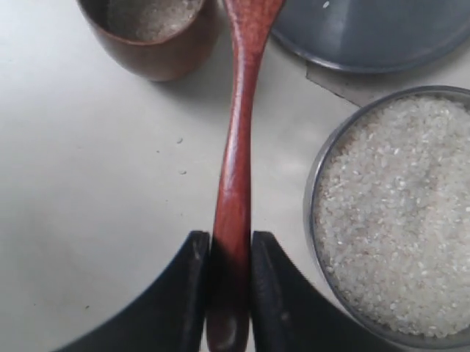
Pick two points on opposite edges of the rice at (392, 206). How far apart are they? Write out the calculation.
True size ≈ 12.3 cm
Opposite edges: (392, 103), (392, 329)
Size in pixels = 329 − 103 = 226 px
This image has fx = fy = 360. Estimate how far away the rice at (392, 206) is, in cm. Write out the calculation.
Distance from the camera = focal length × true size / size in pixels = 360 × 12.3 / 226 = 19.6 cm
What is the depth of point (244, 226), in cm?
10.7
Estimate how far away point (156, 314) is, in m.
0.070
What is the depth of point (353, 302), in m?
0.197
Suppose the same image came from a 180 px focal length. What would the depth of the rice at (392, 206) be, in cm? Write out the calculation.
Distance from the camera = focal length × true size / size in pixels = 180 × 12.3 / 226 = 9.8 cm
